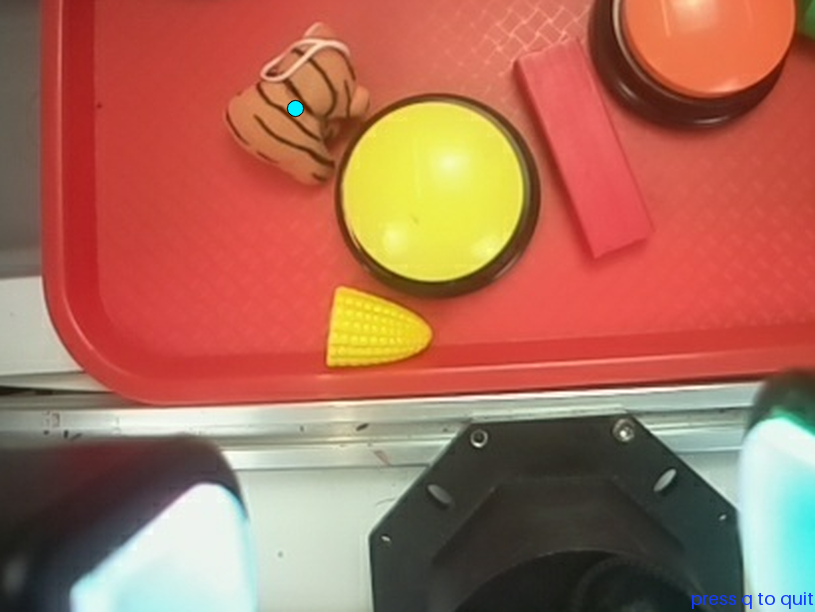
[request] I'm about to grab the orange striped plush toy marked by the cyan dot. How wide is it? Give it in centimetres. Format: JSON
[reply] {"answer_cm": 5.2}
